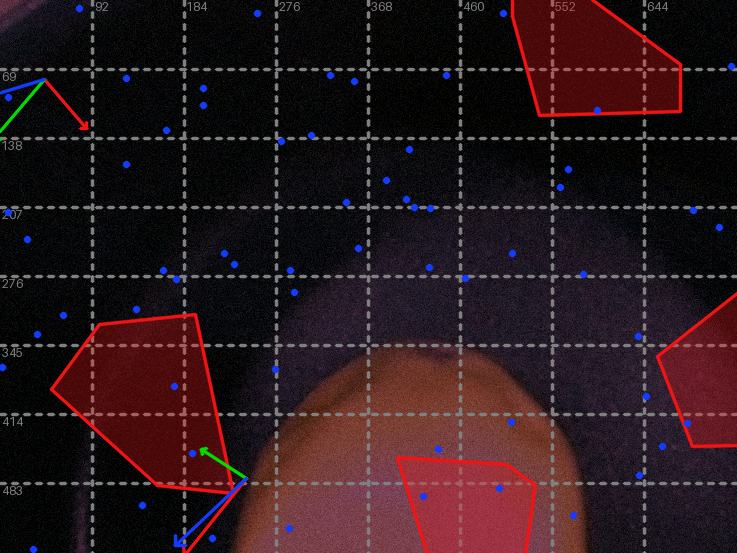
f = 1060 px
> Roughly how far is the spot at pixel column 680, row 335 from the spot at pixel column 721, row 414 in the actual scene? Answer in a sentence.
Between the spot at pixel column 680, row 335 and the spot at pixel column 721, row 414, the distance is 16 mm.
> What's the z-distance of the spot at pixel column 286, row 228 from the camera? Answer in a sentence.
The depth of the spot at pixel column 286, row 228 is 204 mm.
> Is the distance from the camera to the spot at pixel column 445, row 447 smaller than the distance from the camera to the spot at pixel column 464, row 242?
yes
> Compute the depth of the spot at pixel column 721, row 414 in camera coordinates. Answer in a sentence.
The camera is separated from the spot at pixel column 721, row 414 by 186 mm.
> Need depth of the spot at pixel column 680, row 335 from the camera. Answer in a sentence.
The camera sees the spot at pixel column 680, row 335 at a depth of 189 mm.
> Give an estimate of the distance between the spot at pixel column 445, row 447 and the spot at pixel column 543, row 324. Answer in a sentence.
distance from the spot at pixel column 445, row 447 to the spot at pixel column 543, row 324 is roughly 52 mm
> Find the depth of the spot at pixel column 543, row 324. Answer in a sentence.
The distance from the camera to the spot at pixel column 543, row 324 comes out to 194 mm.
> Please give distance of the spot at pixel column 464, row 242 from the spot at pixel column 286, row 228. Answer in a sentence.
Measured in 3D, the distance from the spot at pixel column 464, row 242 to the spot at pixel column 286, row 228 is 34 mm.
